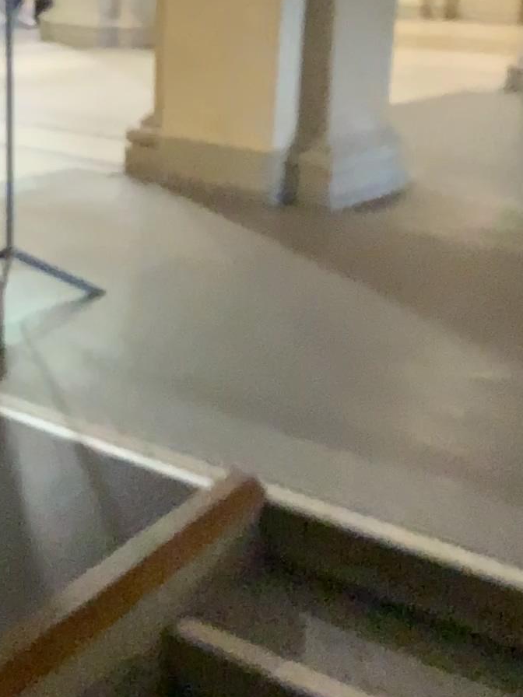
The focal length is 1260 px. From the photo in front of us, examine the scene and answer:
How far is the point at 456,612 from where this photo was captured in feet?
7.87

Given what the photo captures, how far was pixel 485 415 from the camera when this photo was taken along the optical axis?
310 cm

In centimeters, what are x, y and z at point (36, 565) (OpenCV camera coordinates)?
(-42, 40, 236)

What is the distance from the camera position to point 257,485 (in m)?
2.60

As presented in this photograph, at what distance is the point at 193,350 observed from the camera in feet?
11.1

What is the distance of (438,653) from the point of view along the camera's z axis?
2.38 metres

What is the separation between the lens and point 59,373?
315cm

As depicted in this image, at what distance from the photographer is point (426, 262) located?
437 centimetres

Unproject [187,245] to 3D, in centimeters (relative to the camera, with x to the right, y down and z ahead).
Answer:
(-26, -36, 437)

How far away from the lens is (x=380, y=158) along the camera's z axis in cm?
488

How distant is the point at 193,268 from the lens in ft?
13.5
